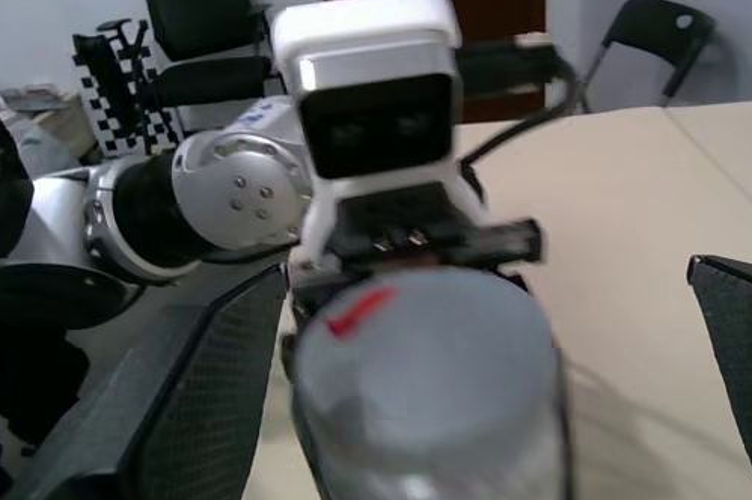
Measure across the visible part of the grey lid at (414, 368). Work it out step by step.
Physical size: about 4.8 cm
Opposite edges: (297, 380), (555, 355)
Apparent size = sqrt((555 - 297)^2 + (380 - 355)^2) = 259 px
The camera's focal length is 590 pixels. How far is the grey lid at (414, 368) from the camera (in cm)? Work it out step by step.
Distance = focal length * physical size / apparent size = 590 * 4.8 / 259 = 10.9 cm
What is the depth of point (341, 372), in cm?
10.8
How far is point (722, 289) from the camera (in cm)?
9.3
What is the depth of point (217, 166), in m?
0.260
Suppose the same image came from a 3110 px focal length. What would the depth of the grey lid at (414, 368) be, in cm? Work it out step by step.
Distance = focal length * physical size / apparent size = 3110 * 4.8 / 259 = 57.6 cm
